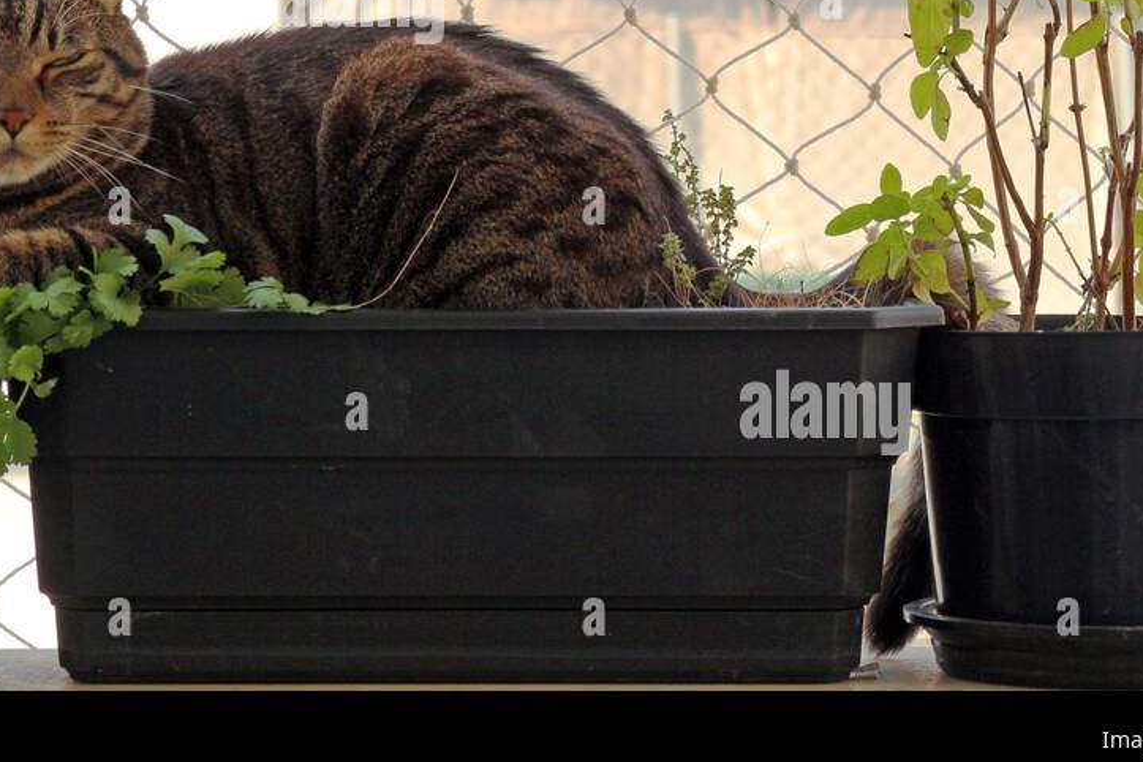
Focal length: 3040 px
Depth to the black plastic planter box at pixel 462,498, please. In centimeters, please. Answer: Roughly 163 centimeters.
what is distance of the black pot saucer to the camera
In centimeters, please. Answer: That's 163 centimeters.
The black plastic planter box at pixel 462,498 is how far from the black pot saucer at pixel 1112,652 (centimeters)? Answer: Best guess: 36 centimeters.
